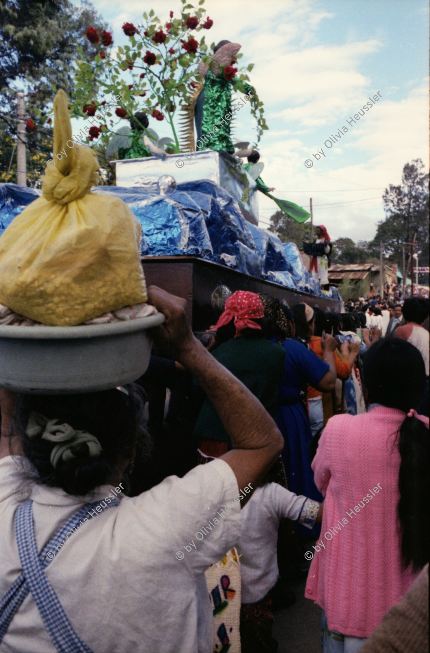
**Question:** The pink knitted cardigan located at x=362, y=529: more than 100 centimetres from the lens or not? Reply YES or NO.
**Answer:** YES

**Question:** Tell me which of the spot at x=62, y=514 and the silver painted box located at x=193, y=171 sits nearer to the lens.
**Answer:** The spot at x=62, y=514

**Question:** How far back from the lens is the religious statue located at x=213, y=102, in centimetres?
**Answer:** About 413.8 centimetres

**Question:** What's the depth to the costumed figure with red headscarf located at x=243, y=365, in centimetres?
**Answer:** About 239.6 centimetres

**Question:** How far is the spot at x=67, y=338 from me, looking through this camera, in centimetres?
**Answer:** About 137.7 centimetres

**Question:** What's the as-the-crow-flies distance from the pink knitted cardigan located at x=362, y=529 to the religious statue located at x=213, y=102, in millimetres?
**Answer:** About 3061 millimetres

